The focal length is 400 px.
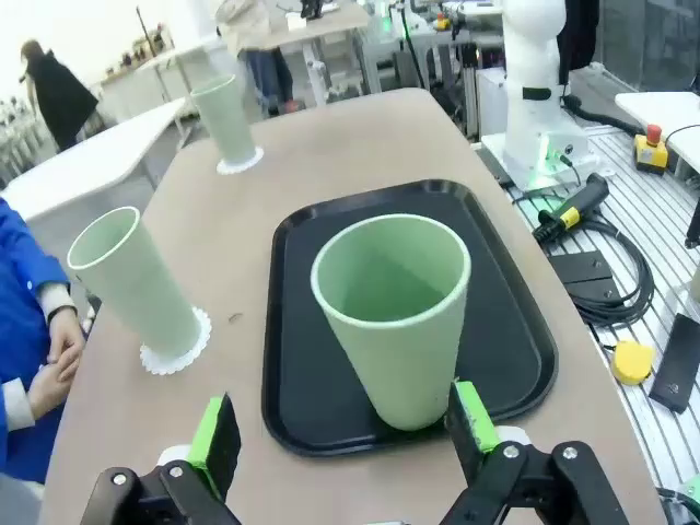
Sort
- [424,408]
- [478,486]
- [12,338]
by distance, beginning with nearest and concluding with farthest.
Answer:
[478,486] → [424,408] → [12,338]

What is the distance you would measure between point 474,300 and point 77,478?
1.502 feet

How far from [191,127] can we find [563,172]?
125.90 inches

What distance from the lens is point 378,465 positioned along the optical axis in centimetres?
28.6

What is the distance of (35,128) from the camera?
291.1 cm

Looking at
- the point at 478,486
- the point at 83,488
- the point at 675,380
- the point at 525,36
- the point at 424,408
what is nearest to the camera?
the point at 478,486

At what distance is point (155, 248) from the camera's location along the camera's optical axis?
359mm

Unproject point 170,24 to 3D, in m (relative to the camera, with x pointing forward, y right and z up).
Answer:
(2.995, -1.640, 2.333)

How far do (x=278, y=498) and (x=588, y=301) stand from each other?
462 mm

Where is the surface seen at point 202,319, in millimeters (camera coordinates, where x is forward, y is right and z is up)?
(446, -166, -57)

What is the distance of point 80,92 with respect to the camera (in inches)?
120.32

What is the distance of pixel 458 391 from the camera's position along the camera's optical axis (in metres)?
0.128

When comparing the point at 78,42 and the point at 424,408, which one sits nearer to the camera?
the point at 424,408

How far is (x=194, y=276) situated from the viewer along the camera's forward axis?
509 millimetres

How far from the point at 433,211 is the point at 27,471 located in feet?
2.433

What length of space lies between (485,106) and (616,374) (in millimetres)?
1601

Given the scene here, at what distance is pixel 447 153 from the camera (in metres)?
0.611

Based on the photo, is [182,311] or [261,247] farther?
[261,247]

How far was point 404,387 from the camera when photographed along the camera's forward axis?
0.239 m

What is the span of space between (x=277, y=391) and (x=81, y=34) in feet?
14.992

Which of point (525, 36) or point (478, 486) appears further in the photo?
point (525, 36)

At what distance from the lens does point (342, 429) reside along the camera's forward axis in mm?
312

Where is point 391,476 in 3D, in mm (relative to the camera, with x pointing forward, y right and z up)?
(277, 37, -158)
